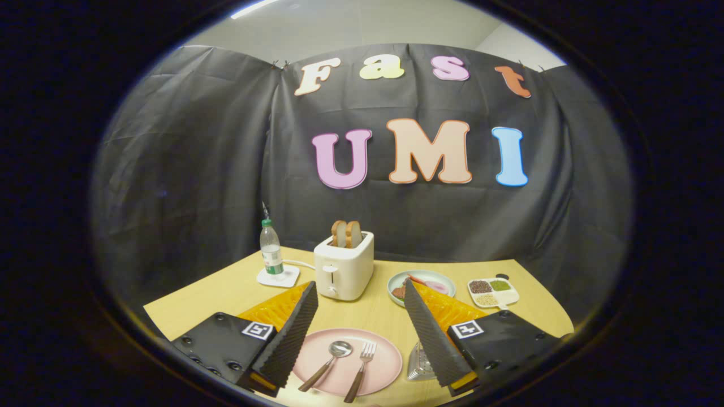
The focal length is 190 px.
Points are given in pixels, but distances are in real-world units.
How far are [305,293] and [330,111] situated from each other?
93.3 cm

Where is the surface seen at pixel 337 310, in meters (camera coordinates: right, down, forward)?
(-0.073, 0.296, 0.408)

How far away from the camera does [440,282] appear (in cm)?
51.2

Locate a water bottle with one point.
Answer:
(271, 251)

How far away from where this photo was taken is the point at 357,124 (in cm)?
76.1

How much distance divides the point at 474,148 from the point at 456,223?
379 mm

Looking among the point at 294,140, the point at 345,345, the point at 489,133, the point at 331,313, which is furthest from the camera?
the point at 294,140

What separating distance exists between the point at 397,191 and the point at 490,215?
43.3 centimetres

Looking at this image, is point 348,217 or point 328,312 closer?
point 328,312

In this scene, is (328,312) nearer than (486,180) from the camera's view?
Yes

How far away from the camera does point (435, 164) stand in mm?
707

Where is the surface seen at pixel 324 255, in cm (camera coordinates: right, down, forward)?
(-9.9, 12.5, 42.9)

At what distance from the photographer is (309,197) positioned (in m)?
0.87

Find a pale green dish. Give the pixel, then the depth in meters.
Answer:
[436, 278], 0.533 meters

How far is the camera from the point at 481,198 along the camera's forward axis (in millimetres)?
678

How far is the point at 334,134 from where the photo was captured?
2.607 ft

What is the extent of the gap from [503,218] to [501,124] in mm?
506

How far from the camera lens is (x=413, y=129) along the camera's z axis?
0.70 meters

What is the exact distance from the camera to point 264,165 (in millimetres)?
892

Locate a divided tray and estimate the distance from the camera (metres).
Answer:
[494,293], 0.400 metres
